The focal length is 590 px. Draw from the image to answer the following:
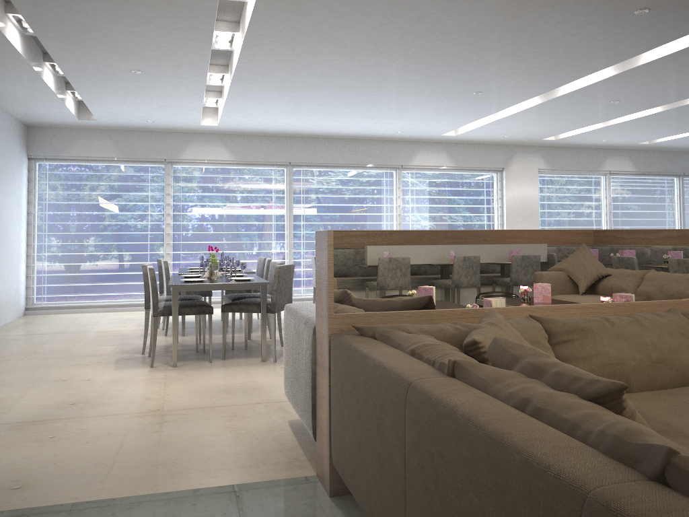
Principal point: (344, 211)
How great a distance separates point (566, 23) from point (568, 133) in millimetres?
5106

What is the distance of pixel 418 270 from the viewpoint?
238cm

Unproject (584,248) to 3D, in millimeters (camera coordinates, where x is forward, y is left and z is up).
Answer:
(2590, -1044, -161)

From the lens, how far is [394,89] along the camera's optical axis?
6.10 meters

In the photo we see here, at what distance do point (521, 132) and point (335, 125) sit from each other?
2787 millimetres

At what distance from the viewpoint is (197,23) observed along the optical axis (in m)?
4.20

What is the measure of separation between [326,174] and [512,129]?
2808 millimetres

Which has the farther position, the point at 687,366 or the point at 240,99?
the point at 240,99

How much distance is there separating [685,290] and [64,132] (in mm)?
7675

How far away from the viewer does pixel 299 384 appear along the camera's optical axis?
2740mm

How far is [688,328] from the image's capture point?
2.38 meters

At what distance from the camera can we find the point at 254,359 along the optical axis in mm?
4842

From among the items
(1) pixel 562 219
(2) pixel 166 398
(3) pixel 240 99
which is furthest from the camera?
(1) pixel 562 219

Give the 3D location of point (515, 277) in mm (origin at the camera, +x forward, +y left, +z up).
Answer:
(2497, -719, -277)

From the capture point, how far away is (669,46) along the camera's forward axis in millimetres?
4988

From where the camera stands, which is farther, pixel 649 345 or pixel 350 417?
pixel 649 345

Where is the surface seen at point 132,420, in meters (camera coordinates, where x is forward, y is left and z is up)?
(3.22, 1.15, -1.13)

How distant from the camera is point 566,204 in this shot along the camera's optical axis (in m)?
10.2

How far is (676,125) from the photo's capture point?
323 inches

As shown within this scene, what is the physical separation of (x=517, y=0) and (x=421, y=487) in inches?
130

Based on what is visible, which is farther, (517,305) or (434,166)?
(434,166)

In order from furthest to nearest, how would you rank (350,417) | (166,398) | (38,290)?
(38,290)
(166,398)
(350,417)

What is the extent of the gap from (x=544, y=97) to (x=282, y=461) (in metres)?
5.37
